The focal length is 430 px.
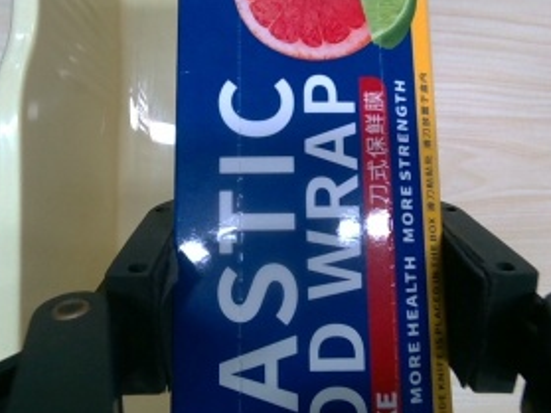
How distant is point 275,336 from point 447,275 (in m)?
0.036

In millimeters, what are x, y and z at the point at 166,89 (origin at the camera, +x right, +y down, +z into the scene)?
(-79, -84, 305)

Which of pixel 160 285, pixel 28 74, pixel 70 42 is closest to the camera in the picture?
pixel 160 285

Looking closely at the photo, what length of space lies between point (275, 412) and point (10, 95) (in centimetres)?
14.4

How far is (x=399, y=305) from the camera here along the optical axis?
84 mm

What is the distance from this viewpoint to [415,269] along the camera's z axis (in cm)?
8.6

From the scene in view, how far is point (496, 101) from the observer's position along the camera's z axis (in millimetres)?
355

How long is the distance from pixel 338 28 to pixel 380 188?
1.40 inches

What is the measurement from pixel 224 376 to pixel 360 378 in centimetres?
2.6

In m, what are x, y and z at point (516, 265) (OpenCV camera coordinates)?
(0.042, 0.010, 0.076)

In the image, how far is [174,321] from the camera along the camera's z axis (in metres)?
0.081

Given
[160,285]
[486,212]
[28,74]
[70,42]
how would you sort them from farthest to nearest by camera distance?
[486,212], [70,42], [28,74], [160,285]

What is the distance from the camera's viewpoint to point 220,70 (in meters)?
0.088

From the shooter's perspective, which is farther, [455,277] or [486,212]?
[486,212]

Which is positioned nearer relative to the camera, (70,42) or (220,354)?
(220,354)

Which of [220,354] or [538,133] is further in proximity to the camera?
[538,133]

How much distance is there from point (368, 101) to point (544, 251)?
35.6cm

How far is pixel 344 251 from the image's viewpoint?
0.085 m

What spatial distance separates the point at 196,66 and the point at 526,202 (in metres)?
0.359

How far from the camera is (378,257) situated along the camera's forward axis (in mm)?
85

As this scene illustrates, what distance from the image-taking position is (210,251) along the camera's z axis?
0.274 feet

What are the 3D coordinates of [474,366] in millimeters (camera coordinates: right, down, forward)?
(36, 29, 78)

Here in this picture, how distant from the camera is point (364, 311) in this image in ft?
0.274
